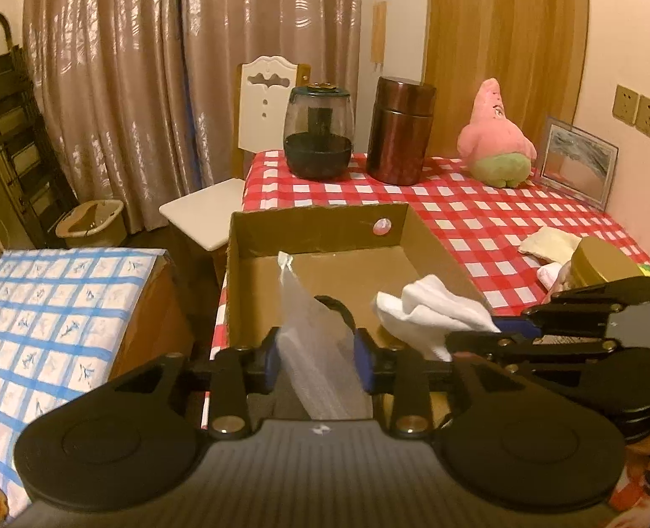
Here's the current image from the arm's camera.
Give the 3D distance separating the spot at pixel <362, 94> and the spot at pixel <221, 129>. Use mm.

707 mm

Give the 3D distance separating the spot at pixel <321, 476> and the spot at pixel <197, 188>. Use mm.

1717 mm

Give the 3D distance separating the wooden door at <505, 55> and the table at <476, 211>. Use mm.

429 mm

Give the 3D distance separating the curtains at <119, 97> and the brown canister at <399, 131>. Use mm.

1525 mm

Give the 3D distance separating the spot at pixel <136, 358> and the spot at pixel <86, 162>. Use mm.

1468 mm

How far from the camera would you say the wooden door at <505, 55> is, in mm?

527 mm

